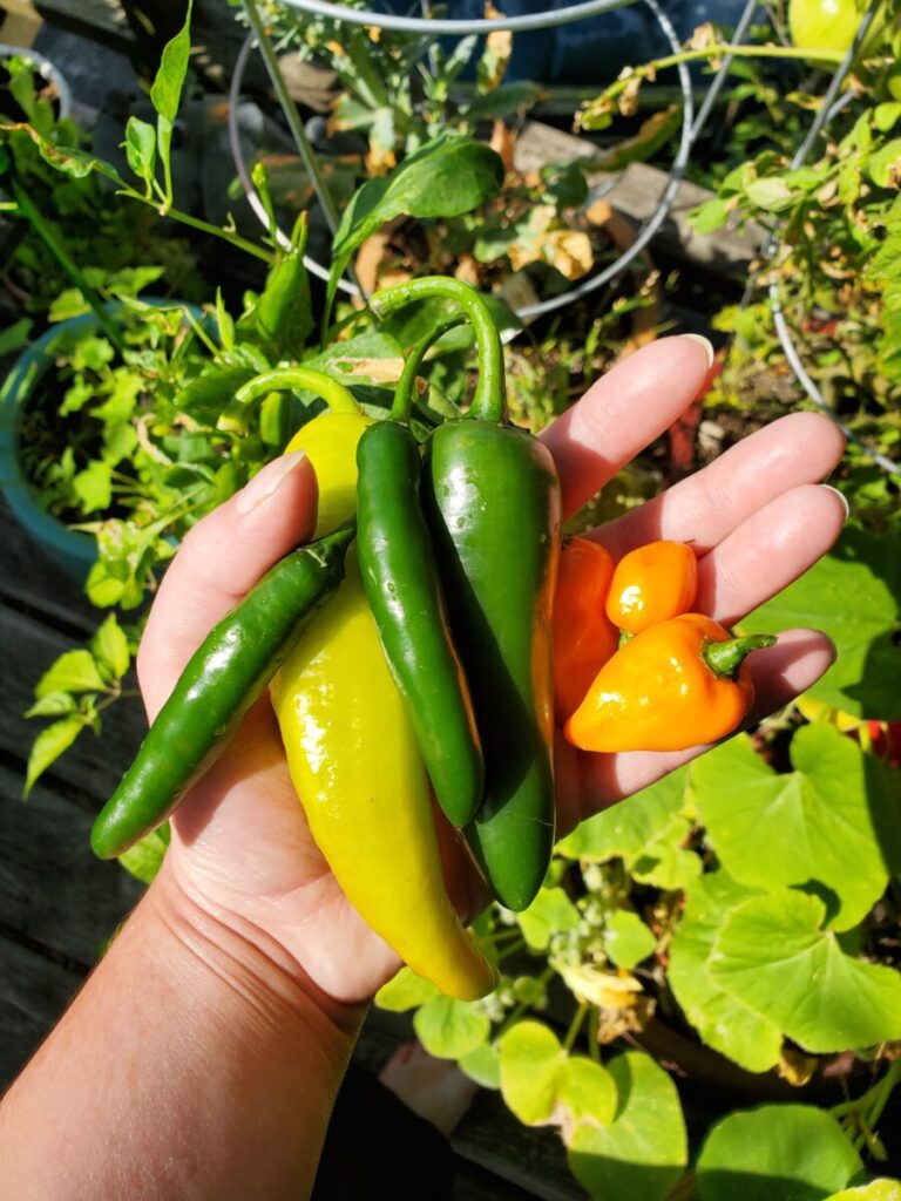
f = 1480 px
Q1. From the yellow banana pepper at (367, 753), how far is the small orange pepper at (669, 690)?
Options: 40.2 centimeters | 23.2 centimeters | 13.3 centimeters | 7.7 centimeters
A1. 7.7 centimeters

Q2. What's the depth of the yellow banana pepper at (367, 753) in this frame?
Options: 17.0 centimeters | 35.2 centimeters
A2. 35.2 centimeters

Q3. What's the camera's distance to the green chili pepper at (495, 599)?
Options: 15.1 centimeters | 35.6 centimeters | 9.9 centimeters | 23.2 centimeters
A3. 35.6 centimeters

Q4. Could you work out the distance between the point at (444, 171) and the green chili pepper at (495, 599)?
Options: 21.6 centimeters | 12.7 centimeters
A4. 12.7 centimeters

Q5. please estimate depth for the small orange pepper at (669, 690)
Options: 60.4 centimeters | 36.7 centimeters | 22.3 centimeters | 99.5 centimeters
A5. 36.7 centimeters

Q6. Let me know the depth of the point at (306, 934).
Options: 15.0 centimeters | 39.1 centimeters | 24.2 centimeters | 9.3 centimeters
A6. 39.1 centimeters

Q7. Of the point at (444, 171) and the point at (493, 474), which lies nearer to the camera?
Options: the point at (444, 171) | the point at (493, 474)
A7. the point at (493, 474)

